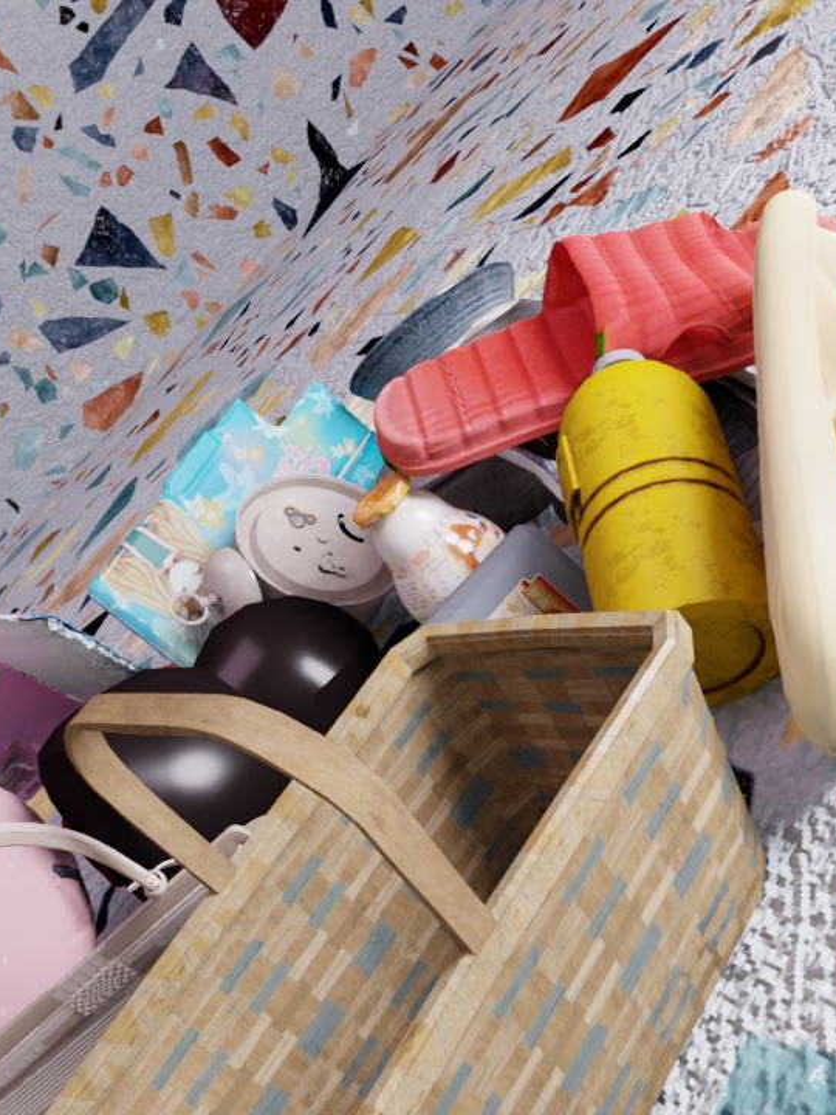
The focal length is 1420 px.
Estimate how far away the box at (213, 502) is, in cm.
92.5
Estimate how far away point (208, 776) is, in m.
0.677
